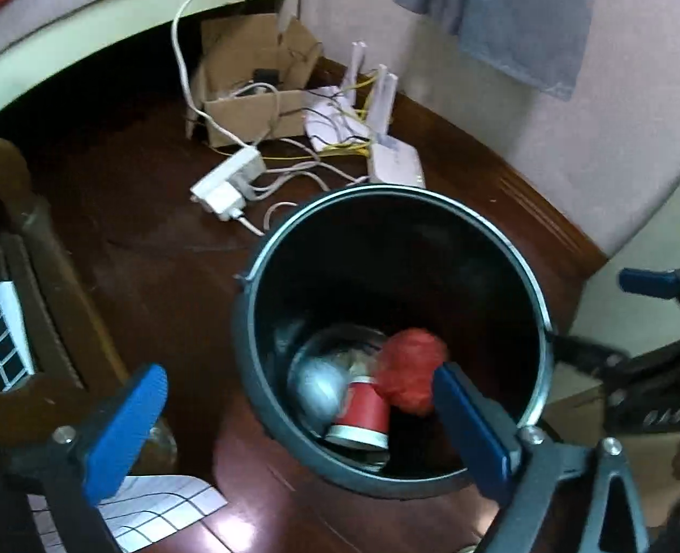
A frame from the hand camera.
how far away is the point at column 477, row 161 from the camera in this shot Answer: 64.8 centimetres
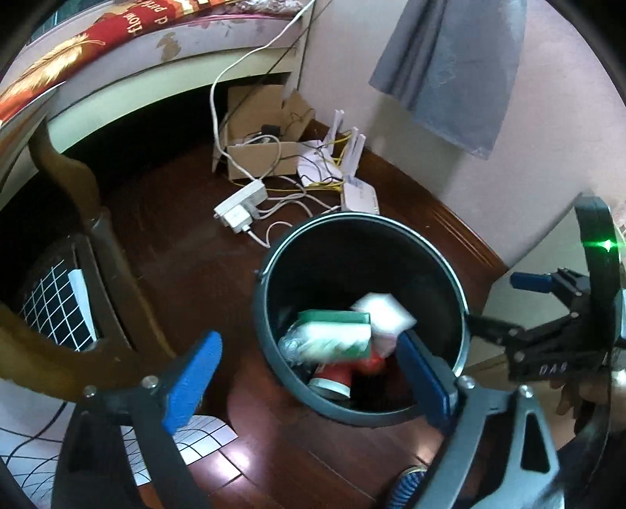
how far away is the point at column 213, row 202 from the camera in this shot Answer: 58.0 centimetres
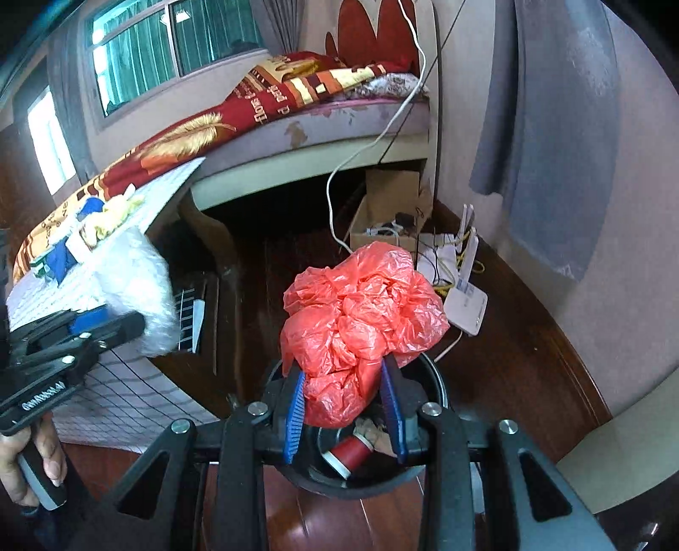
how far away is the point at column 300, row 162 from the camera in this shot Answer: 69.2 centimetres
